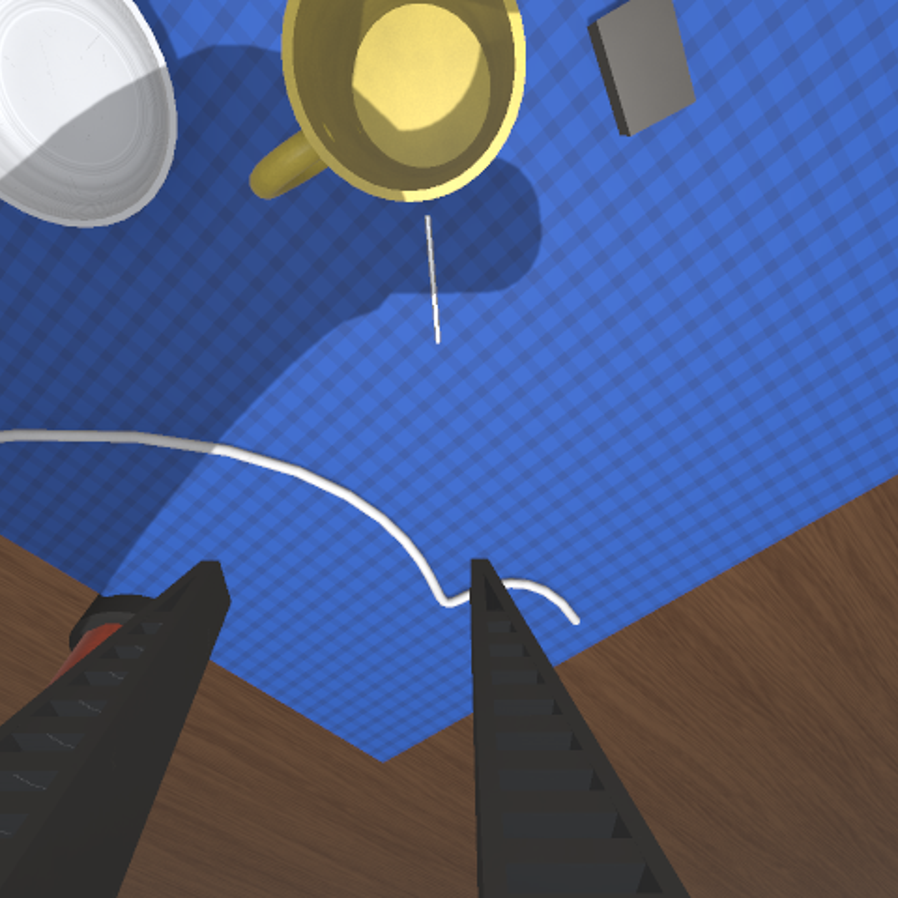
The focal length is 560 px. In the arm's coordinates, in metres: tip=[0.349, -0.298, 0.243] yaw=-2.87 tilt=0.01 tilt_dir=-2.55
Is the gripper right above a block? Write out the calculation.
Block: at (642, 64)
Where the gripper would land: (412, 291)
Offset right in the image ≈ 0.102 m
Offset up in the image ≈ 0.096 m
Image right, in the arm's axes = (cos(yaw), sin(yaw)) = (cos(-2.87), sin(-2.87)) = (-0.963, -0.268)
Image up, in the arm's axes = (-sin(yaw), cos(yaw)) = (0.268, -0.963)
Move = offset right · image right + offset up · image up = 0.102 · (-0.963, -0.268) + 0.096 · (0.268, -0.963) = (-0.072, -0.120) m
Goal = tip + move = (0.349, -0.298) + (-0.072, -0.120) = (0.277, -0.418) m
Distance to move = √((-0.072)² + (-0.120)²) = 0.140 m
Lined up (within 0.02 m)? 0.140 ≥ 0.02, so no
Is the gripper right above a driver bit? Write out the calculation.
Driver bit: at (433, 277)
Where the gripper would land: (412, 291)
Offset right in the image ≈ 0.010 m
Offset up in the image ≈ 0.007 m
Image right, in the arm's axes = (cos(yaw), sin(yaw)) = (cos(-2.87), sin(-2.87)) = (-0.963, -0.268)
Image up, in the arm's axes = (-sin(yaw), cos(yaw)) = (0.268, -0.963)
Move = offset right · image right + offset up · image up = 0.010 · (-0.963, -0.268) + 0.007 · (0.268, -0.963) = (-0.008, -0.009) m
Goal = tip + move = (0.349, -0.298) + (-0.008, -0.009) = (0.341, -0.307) m
Distance to move = √((-0.008)² + (-0.009)²) = 0.012 m
Lined up (within 0.02 m)? 0.012 < 0.02, so yes
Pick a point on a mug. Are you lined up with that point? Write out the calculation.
Mug: at (397, 94)
Where the gripper would land: (412, 291)
Offset right in the image ≈ -0.003 m
Offset up in the image ≈ 0.088 m
Image right, in the arm's axes = (cos(yaw), sin(yaw)) = (cos(-2.87), sin(-2.87)) = (-0.963, -0.268)
Image up, in the arm's axes = (-sin(yaw), cos(yaw)) = (0.268, -0.963)
Move = offset right · image right + offset up · image up = -0.003 · (-0.963, -0.268) + 0.088 · (0.268, -0.963) = (0.026, -0.084) m
Goal = tip + move = (0.349, -0.298) + (0.026, -0.084) = (0.375, -0.382) m
Distance to move = √(0.026² + (-0.084)²) = 0.088 m
Lined up (within 0.02 m)? 0.088 ≥ 0.02, so no
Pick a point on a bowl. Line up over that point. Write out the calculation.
Bowl: at (45, 100)
Where the gripper would land: (412, 291)
Offset right in the image ≈ -0.160 m
Offset up in the image ≈ 0.088 m
Image right, in the arm's axes = (cos(yaw), sin(yaw)) = (cos(-2.87), sin(-2.87)) = (-0.963, -0.268)
Image up, in the arm's axes = (-sin(yaw), cos(yaw)) = (0.268, -0.963)
Move = offset right · image right + offset up · image up = -0.160 · (-0.963, -0.268) + 0.088 · (0.268, -0.963) = (0.178, -0.042) m
Goal = tip + move = (0.349, -0.298) + (0.178, -0.042) = (0.527, -0.340) m
Distance to move = √(0.178² + (-0.042)²) = 0.183 m
Already lined up (within 0.02 m)? 0.183 ≥ 0.02, so no
